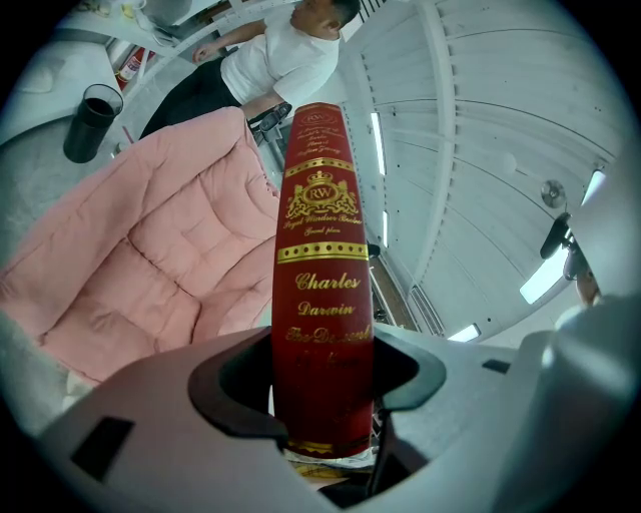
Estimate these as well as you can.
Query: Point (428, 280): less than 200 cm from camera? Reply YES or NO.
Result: NO
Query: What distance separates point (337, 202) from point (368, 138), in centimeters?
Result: around 490.0 cm
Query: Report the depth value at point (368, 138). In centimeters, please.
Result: around 351.8 cm
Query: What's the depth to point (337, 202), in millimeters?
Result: around 96 mm
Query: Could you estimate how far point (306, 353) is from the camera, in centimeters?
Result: around 7.7 cm
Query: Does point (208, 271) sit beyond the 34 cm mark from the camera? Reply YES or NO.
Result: YES
